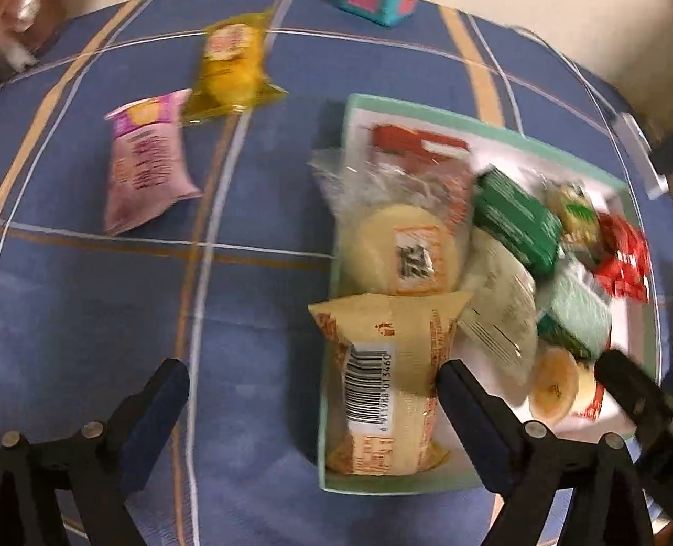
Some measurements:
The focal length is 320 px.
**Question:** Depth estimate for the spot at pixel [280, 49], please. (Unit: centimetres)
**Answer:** 24.1 cm

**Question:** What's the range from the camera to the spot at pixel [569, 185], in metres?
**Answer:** 0.218 m

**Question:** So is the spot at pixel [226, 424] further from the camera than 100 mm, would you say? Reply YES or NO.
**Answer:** YES

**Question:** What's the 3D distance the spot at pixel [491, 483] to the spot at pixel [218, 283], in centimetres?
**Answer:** 16.8 cm

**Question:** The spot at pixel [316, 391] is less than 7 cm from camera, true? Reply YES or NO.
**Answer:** NO

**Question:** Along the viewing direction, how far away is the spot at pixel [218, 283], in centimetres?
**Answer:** 18.1 cm

